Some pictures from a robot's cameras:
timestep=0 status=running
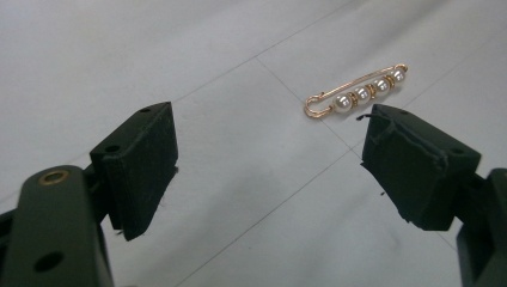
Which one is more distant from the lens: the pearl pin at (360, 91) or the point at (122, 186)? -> The pearl pin at (360, 91)
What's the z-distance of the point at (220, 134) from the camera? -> Approx. 15.0 cm
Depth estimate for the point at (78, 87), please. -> Approx. 17.4 cm
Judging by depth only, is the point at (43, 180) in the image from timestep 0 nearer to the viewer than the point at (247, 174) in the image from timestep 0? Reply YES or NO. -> YES
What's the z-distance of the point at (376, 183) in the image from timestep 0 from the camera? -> Approx. 13.8 cm
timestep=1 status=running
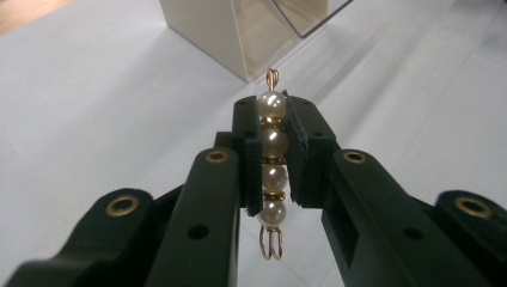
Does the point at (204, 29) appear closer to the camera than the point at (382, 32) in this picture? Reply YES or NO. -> YES
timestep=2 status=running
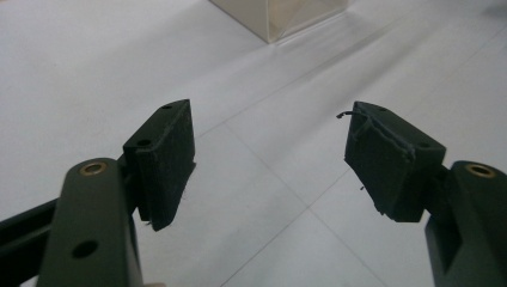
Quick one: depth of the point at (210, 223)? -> Approx. 15.4 cm
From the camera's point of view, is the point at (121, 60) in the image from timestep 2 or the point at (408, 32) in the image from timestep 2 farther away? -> The point at (408, 32) in the image from timestep 2
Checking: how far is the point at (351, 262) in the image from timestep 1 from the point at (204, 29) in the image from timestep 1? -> Approx. 22.7 cm
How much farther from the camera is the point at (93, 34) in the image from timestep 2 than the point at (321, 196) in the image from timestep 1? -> 17.4 cm
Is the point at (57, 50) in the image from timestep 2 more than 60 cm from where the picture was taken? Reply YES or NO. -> NO
